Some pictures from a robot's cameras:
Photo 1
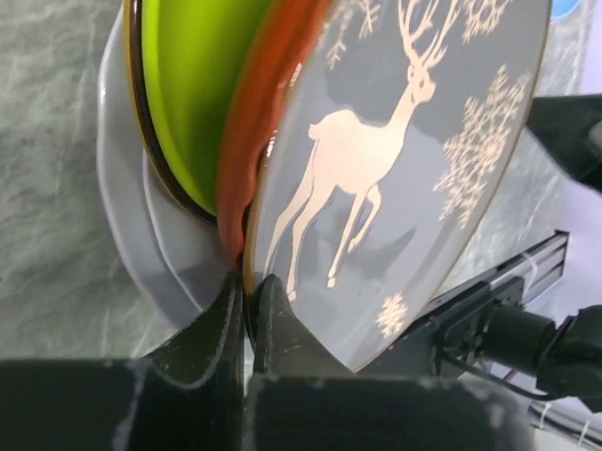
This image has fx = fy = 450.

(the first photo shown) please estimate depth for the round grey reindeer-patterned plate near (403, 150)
20.0 centimetres.
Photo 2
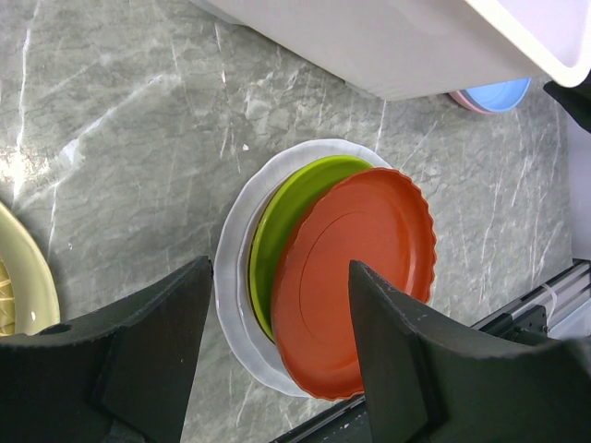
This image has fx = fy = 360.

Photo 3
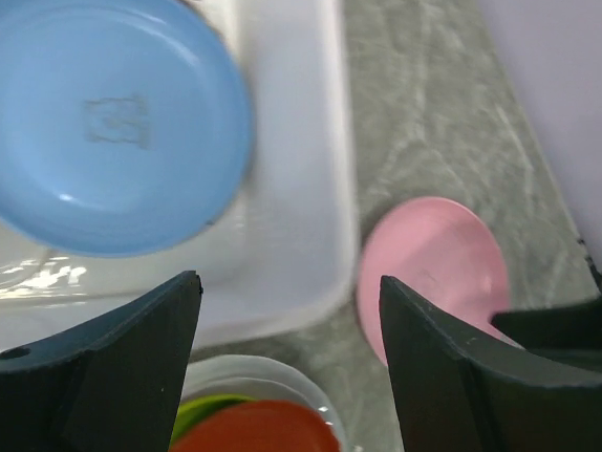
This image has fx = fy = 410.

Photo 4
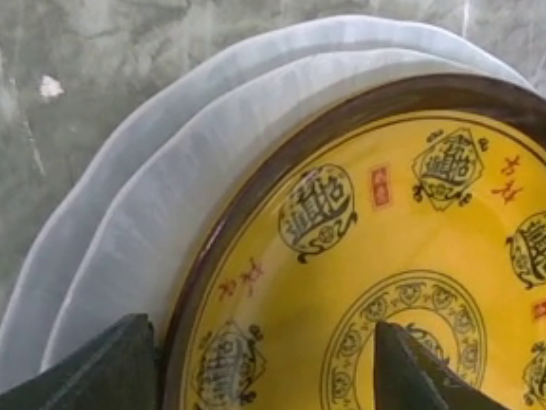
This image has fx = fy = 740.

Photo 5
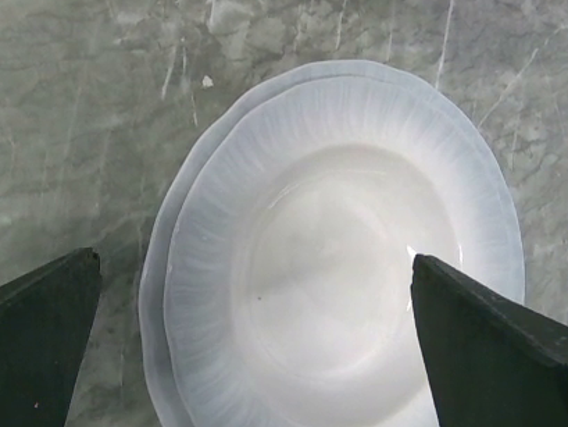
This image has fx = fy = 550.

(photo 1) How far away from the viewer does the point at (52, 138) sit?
15.9 centimetres.
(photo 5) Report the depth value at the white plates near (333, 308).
26.2 centimetres.
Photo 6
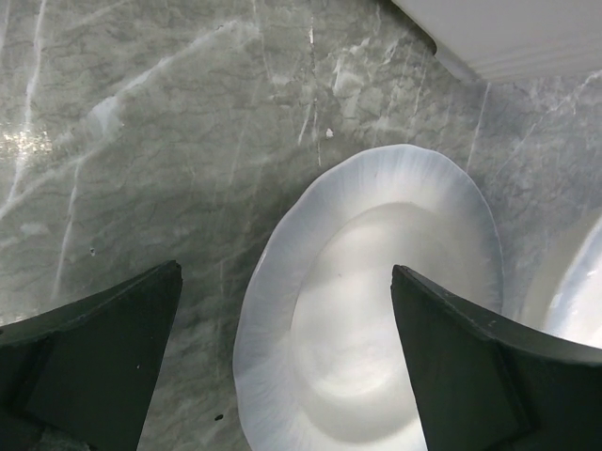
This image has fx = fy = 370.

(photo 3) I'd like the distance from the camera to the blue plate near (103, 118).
30.8 centimetres.
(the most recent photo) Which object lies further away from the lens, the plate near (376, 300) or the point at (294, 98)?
The plate near (376, 300).
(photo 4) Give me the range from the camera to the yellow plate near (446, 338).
20.2 centimetres.
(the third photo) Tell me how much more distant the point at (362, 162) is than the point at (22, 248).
15.2 centimetres.
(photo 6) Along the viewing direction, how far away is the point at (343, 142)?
23.0 centimetres.
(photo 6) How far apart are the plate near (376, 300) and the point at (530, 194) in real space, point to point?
22.2 centimetres.
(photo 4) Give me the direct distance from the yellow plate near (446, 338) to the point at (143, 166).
10.1 centimetres.
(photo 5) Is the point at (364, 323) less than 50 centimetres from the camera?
Yes.
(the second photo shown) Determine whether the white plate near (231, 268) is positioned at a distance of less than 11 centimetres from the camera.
No.
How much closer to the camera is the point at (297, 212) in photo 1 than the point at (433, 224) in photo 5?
11.6 centimetres.
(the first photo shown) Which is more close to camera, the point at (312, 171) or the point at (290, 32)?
The point at (290, 32).
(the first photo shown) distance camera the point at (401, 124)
18.8 centimetres.
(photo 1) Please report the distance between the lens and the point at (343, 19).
13.1 centimetres.
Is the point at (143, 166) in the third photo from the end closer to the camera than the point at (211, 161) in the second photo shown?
Yes.
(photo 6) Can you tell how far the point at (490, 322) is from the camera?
8.8 centimetres.
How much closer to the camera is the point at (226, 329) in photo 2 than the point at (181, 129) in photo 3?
8.4 centimetres.
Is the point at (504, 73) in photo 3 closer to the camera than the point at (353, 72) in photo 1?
No.
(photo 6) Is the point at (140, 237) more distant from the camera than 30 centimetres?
No.
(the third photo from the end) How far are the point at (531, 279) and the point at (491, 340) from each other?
2.1 centimetres.
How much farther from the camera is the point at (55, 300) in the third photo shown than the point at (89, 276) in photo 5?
15.3 centimetres.
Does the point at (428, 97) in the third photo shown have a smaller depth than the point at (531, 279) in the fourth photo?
No.
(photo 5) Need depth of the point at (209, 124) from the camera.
24.8 centimetres.
